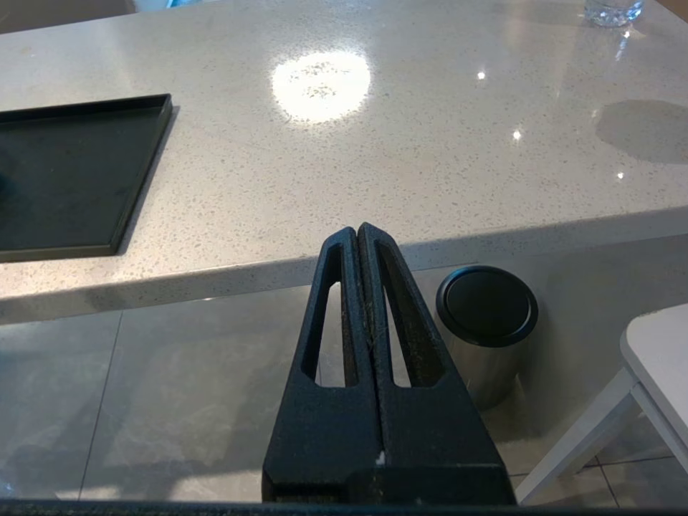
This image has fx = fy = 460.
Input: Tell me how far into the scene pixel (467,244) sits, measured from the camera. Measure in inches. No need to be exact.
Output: 15 in
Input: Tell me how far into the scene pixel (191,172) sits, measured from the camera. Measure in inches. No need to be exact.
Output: 18 in
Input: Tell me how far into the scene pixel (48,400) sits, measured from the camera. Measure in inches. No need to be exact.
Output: 47 in
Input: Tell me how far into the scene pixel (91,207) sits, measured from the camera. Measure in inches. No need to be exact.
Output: 17 in
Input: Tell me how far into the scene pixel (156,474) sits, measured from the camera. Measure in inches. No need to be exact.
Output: 41 in
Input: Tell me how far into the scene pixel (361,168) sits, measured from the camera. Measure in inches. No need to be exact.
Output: 18 in
